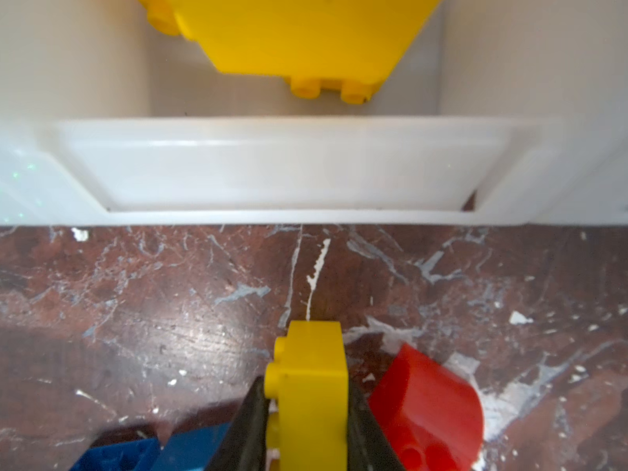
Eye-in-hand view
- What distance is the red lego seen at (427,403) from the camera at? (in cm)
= 9.1
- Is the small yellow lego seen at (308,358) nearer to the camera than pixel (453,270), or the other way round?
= small yellow lego seen at (308,358)
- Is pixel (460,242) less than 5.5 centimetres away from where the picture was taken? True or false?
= False.
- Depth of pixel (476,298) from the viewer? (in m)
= 0.105
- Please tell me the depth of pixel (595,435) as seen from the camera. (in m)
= 0.113
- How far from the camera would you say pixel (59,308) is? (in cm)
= 10.1
